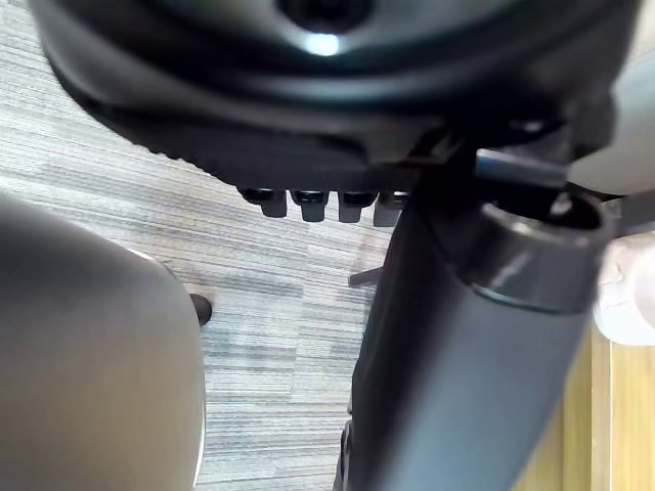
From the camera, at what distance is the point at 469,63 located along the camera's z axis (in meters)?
0.04

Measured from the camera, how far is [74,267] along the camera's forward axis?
3.16 inches

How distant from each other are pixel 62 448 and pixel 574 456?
331mm

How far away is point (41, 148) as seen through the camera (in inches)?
17.90

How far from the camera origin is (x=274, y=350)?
1.865 feet

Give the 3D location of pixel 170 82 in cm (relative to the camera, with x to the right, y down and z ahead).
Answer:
(-2.4, -2.5, 4.3)

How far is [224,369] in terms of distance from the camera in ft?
1.75

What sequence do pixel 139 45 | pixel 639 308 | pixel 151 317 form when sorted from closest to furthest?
pixel 139 45 → pixel 151 317 → pixel 639 308

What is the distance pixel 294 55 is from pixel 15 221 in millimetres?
91

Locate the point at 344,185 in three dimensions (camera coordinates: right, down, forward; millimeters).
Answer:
(1, -15, 61)

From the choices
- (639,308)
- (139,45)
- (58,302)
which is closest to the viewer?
(139,45)

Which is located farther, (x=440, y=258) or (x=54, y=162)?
(x=54, y=162)

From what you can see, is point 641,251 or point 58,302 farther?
point 641,251

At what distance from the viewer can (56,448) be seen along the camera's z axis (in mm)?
86

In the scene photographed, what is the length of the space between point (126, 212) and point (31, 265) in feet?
1.65

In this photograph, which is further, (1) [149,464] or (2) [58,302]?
(1) [149,464]

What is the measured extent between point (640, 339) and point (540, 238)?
24.6 cm

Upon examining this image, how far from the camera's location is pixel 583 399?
247 mm

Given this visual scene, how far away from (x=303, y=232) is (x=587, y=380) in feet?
1.57

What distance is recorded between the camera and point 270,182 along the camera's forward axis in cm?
6.4

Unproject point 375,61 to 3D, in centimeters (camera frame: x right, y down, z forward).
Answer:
(0.4, -2.5, 3.9)

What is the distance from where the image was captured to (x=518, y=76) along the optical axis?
3.7cm

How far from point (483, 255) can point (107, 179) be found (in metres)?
0.61
